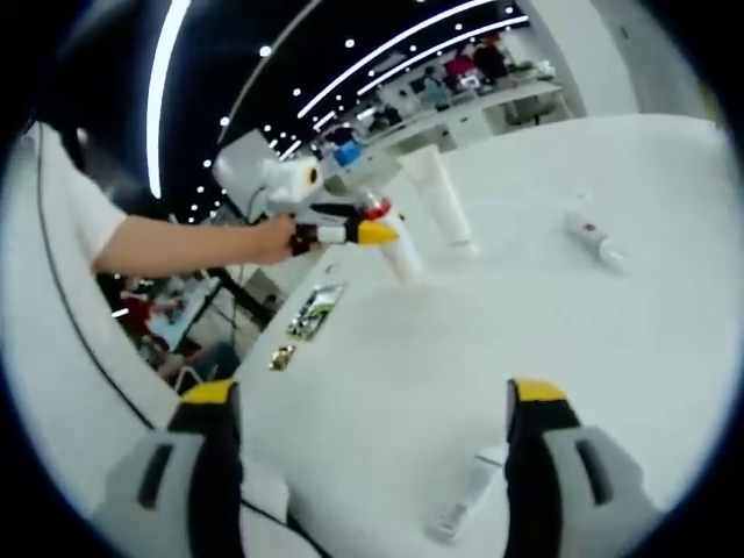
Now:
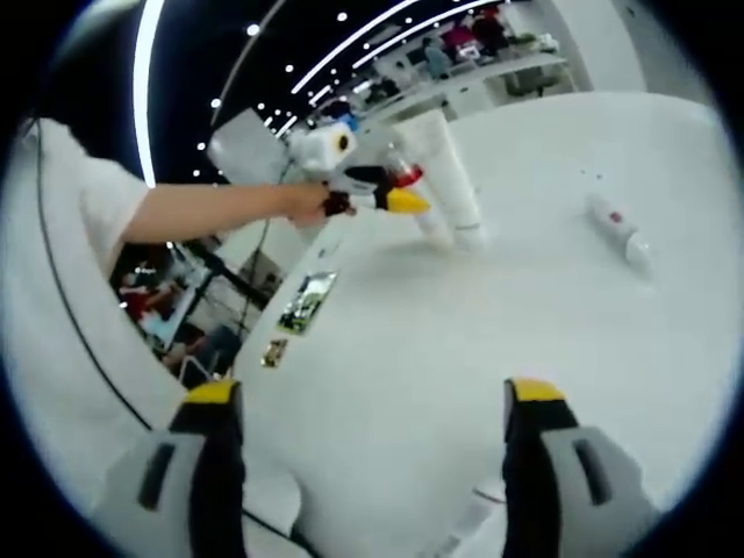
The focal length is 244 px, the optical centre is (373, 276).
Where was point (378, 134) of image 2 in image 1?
[380, 161]
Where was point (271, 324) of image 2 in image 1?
[278, 333]
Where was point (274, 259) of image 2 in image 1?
[274, 280]
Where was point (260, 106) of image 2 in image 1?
[267, 128]
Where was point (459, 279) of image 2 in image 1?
[455, 287]
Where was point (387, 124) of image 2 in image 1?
[389, 152]
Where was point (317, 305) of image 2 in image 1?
[324, 315]
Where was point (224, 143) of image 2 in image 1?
[230, 162]
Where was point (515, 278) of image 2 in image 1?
[503, 283]
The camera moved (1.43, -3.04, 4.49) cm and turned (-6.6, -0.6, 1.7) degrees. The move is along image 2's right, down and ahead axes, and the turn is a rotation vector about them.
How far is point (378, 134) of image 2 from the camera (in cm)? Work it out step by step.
In image 1: (380, 161)
Lens distortion: too large to triangulate
Depth by eye ≈ 234.5 cm
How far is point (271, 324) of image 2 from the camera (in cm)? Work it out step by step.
In image 1: (278, 333)
Lens distortion: too large to triangulate
Depth by eye ≈ 51.7 cm
